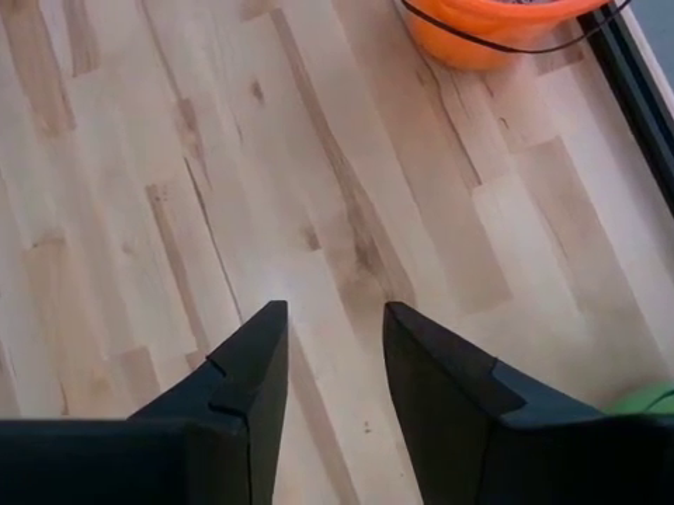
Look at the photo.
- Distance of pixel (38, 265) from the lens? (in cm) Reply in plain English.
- Approximately 40.4 cm.
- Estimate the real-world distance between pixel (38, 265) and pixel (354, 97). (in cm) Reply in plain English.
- Looks like 32.9 cm.
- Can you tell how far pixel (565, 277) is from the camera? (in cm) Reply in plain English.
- Close to 38.2 cm.
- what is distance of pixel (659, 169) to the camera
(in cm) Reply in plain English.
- Roughly 38.0 cm.
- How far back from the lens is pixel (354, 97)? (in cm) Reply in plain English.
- 40.4 cm or so.
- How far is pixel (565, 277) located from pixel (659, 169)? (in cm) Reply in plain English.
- Roughly 11.3 cm.
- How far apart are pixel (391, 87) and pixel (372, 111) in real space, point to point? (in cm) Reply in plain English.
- About 2.7 cm.
